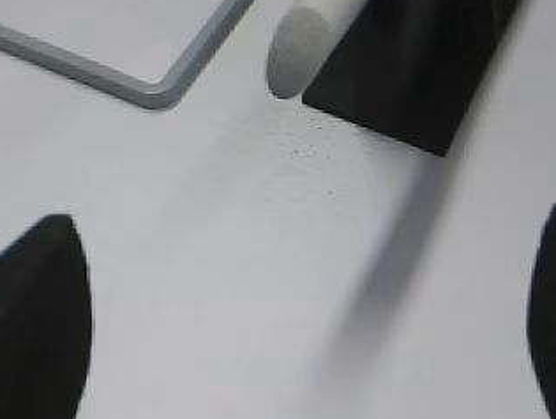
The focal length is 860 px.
Question: Identify the one closer to the camera: the spot at column 59, row 108 or the spot at column 295, row 66.
Answer: The spot at column 295, row 66.

Question: Please verify whether the lens is less than 18 centimeters from the spot at column 87, row 147. Reply YES or NO.
Answer: NO.

Question: Could you work out the distance between the spot at column 369, row 320 and the spot at column 179, row 133 in cm?
Answer: 12.8 centimeters.

Question: Compute the norm of the vector from the spot at column 295, row 66 to the spot at column 7, row 382. Answer in cm.
Answer: 19.1 centimeters.

Question: I want the one farther from the camera, the spot at column 503, row 400 or the spot at column 7, row 382.
Answer: The spot at column 503, row 400.

Question: Camera distance of the spot at column 369, row 320 in cm?
Answer: 36.2 centimeters.

Question: Camera distance of the spot at column 179, row 133 in cm?
Answer: 41.3 centimeters.

